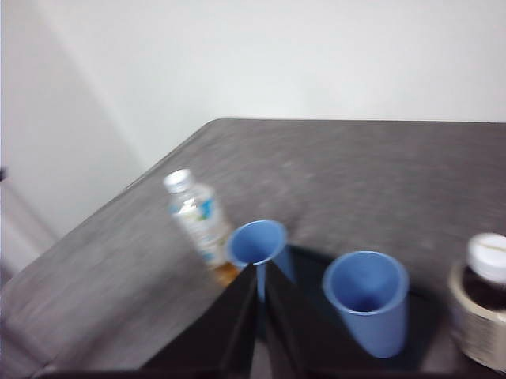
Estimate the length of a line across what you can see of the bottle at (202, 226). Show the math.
True size ≈ 5.8 cm
Endpoints: (189, 236), (222, 212)
Apparent size = √((222 - 189)² + (236 - 212)²) = 41 px
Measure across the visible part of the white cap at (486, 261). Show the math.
True size ≈ 3.3 cm
Endpoints: (486, 233), (486, 279)
Apparent size = 279 - 233 = 46 px
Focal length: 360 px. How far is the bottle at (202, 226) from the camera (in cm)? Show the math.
Distance = focal length · true size / apparent size = 360 · 5.8 / 41 = 50.9 cm
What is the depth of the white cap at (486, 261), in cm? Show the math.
Distance = focal length · true size / apparent size = 360 · 3.3 / 46 = 25.8 cm
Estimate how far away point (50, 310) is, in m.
0.67
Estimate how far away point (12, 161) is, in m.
1.16
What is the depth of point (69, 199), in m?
1.31
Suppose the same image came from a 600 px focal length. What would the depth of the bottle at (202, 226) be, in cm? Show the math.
Distance = focal length · true size / apparent size = 600 · 5.8 / 41 = 84.9 cm
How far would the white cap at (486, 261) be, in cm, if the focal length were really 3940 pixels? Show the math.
Distance = focal length · true size / apparent size = 3940 · 3.3 / 46 = 282.7 cm
